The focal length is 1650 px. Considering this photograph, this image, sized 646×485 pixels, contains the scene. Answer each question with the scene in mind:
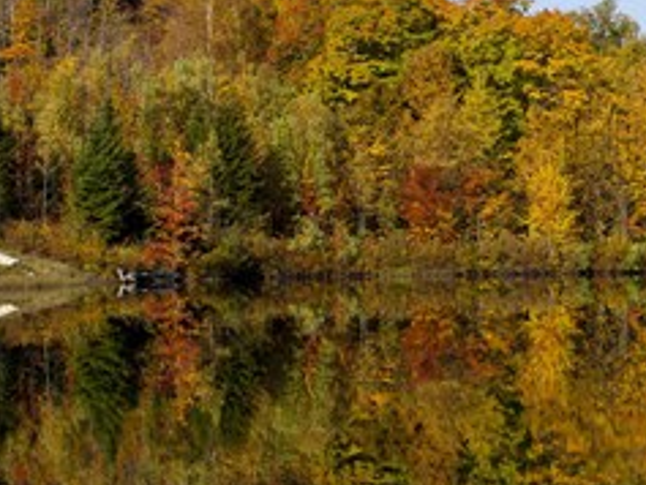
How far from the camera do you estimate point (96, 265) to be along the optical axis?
54841 millimetres

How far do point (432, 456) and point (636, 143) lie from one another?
50.4 m

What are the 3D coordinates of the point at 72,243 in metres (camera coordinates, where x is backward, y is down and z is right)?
(-55.55, 0.05, -8.45)

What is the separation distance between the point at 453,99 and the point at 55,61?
19.3 meters

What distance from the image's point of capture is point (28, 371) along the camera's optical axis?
1026 inches

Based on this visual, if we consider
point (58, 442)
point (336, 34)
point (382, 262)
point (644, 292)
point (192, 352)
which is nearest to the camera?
point (58, 442)

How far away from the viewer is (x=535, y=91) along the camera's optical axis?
72.3 meters

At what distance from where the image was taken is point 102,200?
184ft

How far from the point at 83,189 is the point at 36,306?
38.6 ft

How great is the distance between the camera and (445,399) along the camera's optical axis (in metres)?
22.2

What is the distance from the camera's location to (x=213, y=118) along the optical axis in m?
60.9

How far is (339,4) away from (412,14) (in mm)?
4466

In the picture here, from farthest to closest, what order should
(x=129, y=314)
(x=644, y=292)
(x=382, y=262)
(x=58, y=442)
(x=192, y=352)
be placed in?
(x=382, y=262) > (x=644, y=292) > (x=129, y=314) > (x=192, y=352) > (x=58, y=442)

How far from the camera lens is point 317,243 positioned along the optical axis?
60.8 meters

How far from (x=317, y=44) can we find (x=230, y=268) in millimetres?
24311

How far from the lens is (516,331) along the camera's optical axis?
34.2 meters

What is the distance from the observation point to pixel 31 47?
77679mm

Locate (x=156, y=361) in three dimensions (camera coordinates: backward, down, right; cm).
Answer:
(-2807, 202, -283)

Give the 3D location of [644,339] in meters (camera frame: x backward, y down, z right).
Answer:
(-31.74, 1.85, 6.15)

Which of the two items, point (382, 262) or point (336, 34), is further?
point (336, 34)

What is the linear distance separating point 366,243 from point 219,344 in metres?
30.3

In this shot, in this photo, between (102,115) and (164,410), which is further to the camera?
(102,115)

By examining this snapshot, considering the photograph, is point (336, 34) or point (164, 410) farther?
point (336, 34)
